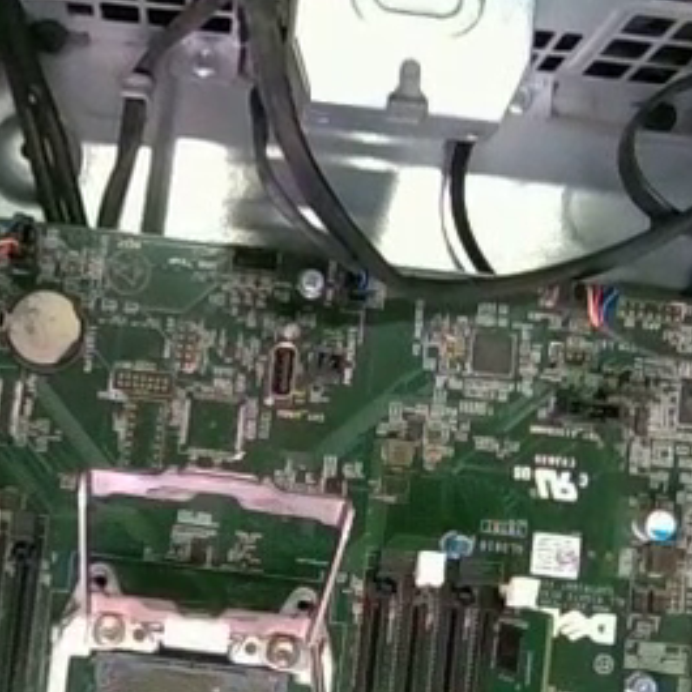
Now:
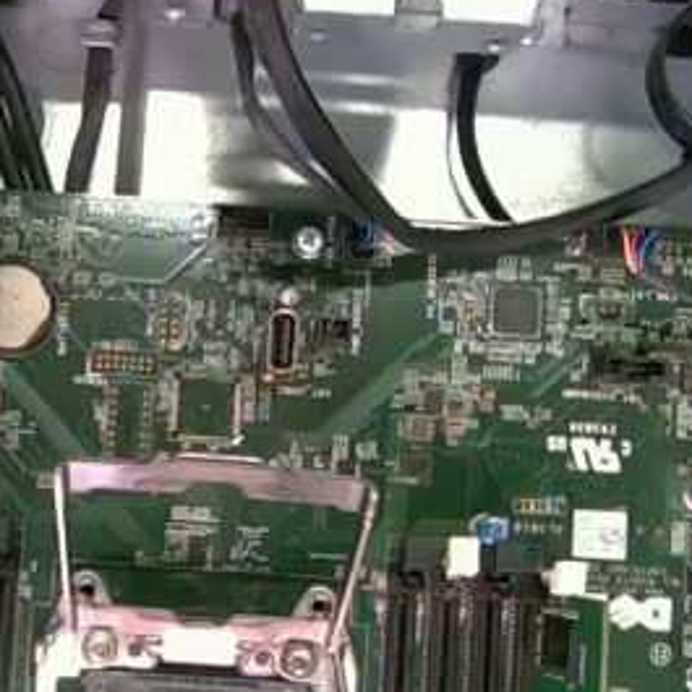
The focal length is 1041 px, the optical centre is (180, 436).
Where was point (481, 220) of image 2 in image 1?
[467, 271]
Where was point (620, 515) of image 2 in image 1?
[574, 539]
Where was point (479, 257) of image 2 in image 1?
[462, 303]
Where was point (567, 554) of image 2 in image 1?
[526, 571]
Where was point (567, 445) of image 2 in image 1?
[531, 474]
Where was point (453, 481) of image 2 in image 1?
[427, 501]
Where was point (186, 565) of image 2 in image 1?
[188, 563]
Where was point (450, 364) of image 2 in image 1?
[431, 397]
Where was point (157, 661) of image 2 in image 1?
[158, 646]
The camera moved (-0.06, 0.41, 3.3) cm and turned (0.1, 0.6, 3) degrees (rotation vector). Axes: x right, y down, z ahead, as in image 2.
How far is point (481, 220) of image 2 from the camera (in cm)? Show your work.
Same point in image 1: (467, 271)
Lens distortion: small
With the camera's turn undone = (467, 271) rotated by (-0.1, -0.6, -3) degrees = (446, 259)
Disparity in y = 259 - 220 = 39 px
Pixels from centre = 259 - 436 = -177 px
Depth = (focal length * move down - pixels from centre * move ahead) / disparity = (1041 * 0.41 - (-177) * 3.3) / 39 = (426.81 - (-584.1)) / 39 = 1010.91 / 39 = 25.9 cm
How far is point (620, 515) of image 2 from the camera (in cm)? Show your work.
Same point in image 1: (574, 539)
Lens distortion: small
With the camera's turn undone = (574, 539) rotated by (-0.1, -0.6, -3) degrees = (567, 520)
Disparity in x = 567 - 620 = -53 px
Pixels from centre = 567 - 180 = 387 px
Depth = (focal length * move right - pixels from centre * move ahead) / disparity = (1041 * (-0.06) - 387 * 3.3) / (-53) = (-62.46 - 1277.1) / (-53) = -1339.56 / (-53) = 25.3 cm
